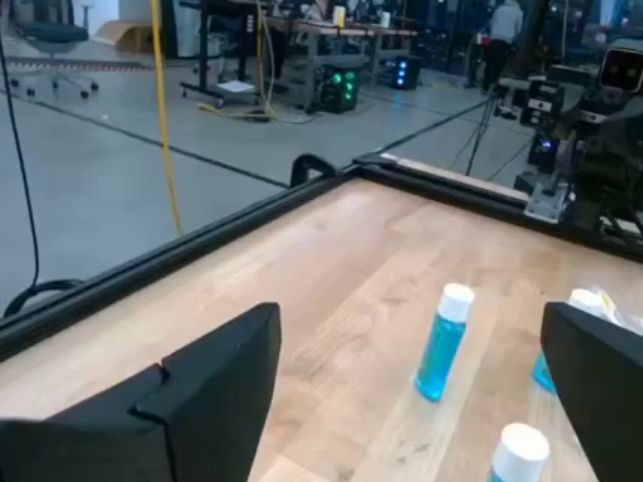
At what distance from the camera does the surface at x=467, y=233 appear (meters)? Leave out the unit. 0.66
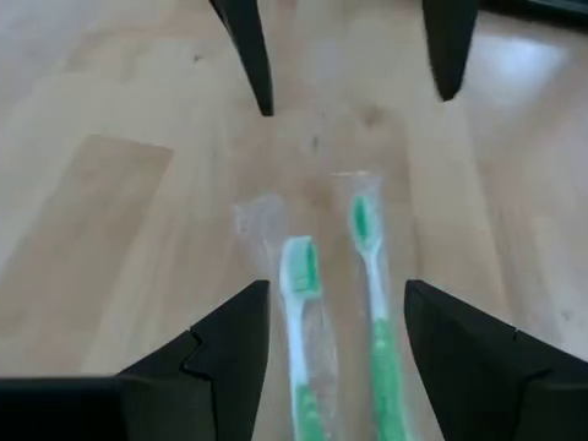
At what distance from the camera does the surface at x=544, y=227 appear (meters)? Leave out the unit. 0.23
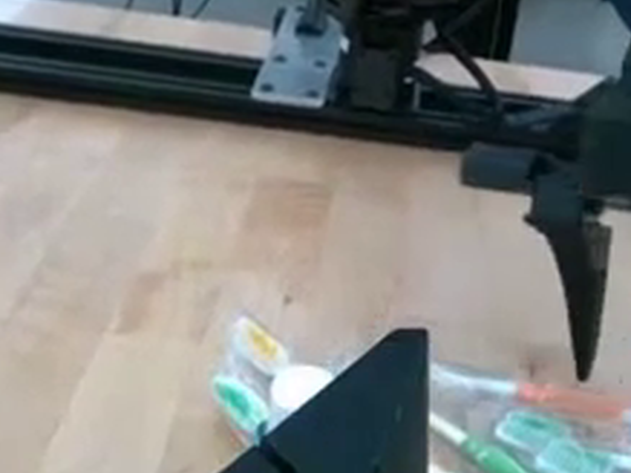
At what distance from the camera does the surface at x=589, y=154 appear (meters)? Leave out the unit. 0.36
